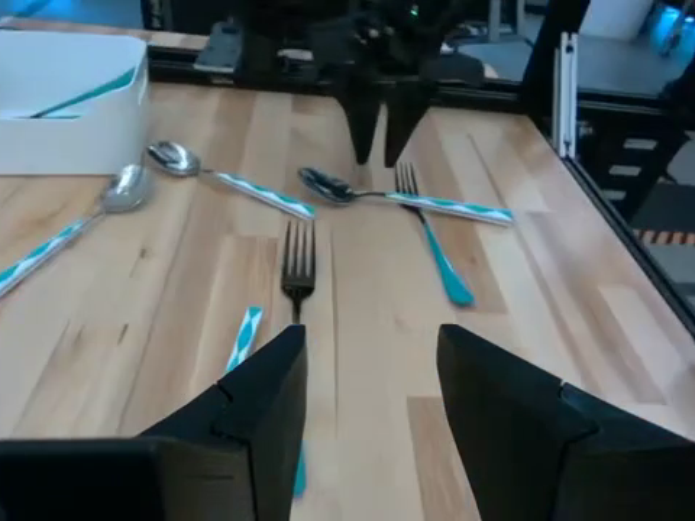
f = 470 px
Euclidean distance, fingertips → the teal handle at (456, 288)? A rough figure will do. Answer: 10 in
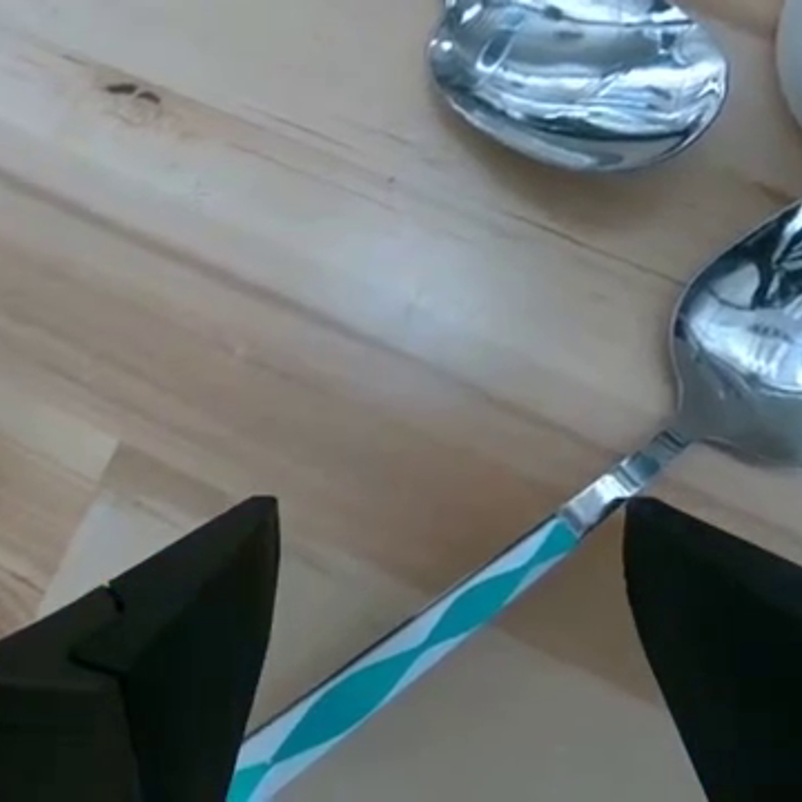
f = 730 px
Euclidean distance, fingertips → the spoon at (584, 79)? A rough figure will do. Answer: 3 in
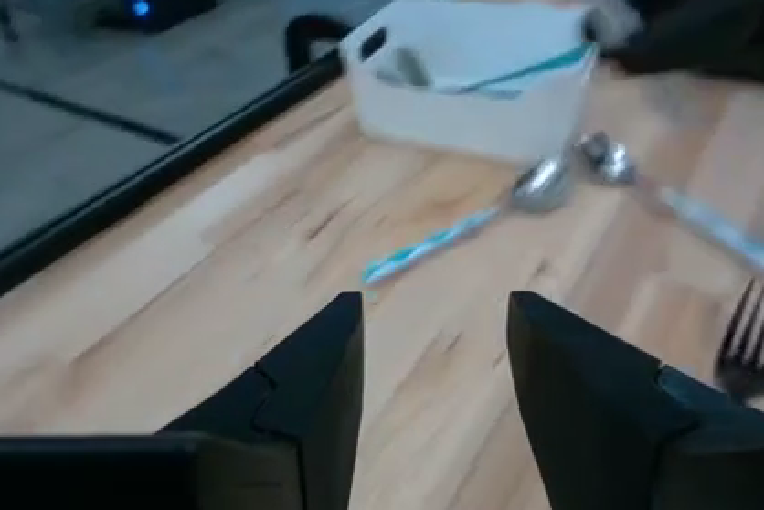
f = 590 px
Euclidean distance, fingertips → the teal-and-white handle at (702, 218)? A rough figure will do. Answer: 14 in
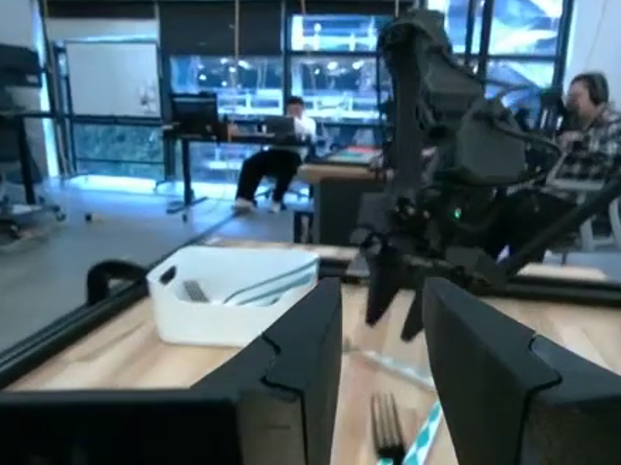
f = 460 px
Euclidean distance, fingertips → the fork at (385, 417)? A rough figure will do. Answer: 14 in
